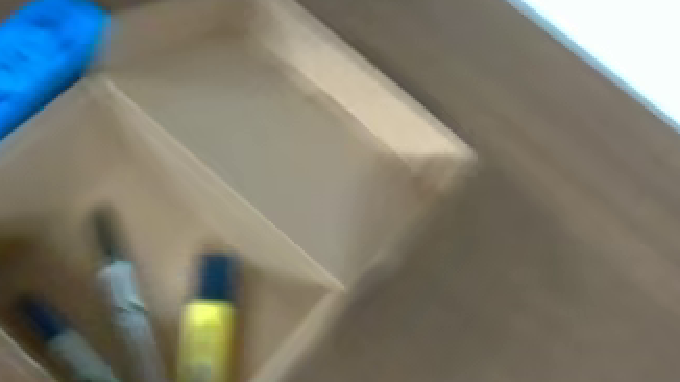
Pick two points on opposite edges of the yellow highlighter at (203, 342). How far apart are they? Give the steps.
Actual size: about 3.4 cm
Opposite edges: (180, 342), (235, 344)
Apparent size = sqrt((235 - 180)^2 + (344 - 342)^2) = 55 px
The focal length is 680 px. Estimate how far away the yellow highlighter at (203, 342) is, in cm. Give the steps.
Distance from the camera = focal length * actual size / apparent size = 680 * 3.4 / 55 = 42.0 cm
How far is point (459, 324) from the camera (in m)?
0.48
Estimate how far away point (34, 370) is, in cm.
41.9
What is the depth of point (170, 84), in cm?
41.2
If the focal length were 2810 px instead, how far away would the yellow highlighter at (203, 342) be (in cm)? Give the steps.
Distance from the camera = focal length * actual size / apparent size = 2810 * 3.4 / 55 = 173.7 cm
